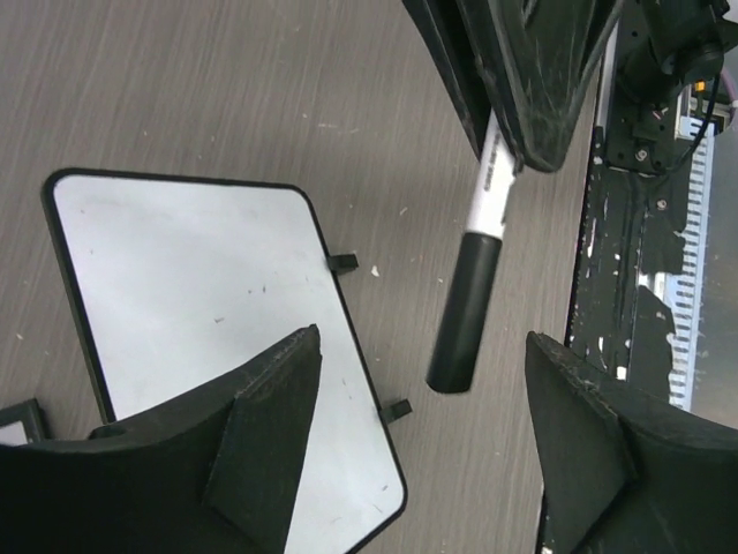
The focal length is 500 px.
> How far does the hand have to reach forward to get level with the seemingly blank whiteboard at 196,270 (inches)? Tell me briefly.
Something like 5.6 inches.
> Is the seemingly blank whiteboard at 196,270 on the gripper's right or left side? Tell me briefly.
Left, that's it.
